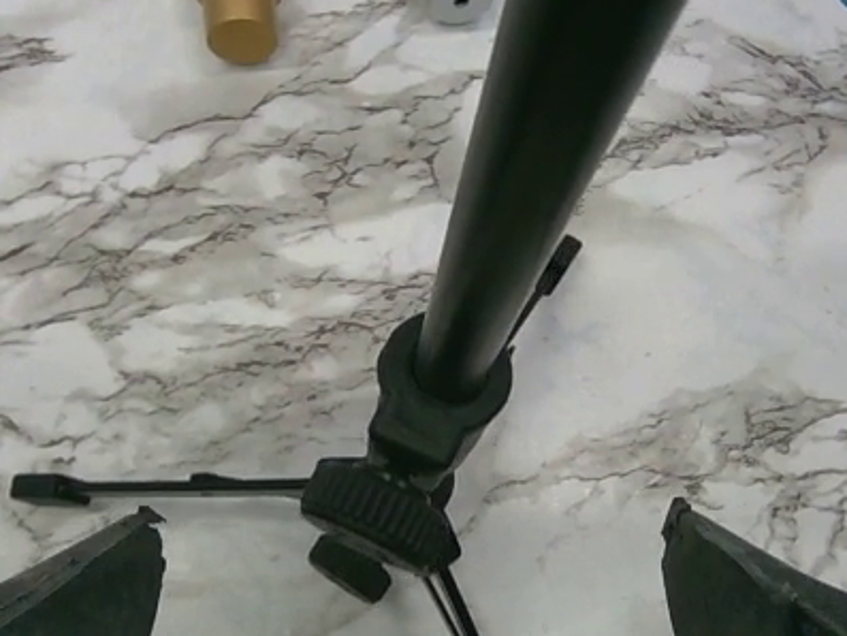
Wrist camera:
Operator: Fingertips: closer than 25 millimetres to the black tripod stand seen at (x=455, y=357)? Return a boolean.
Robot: false
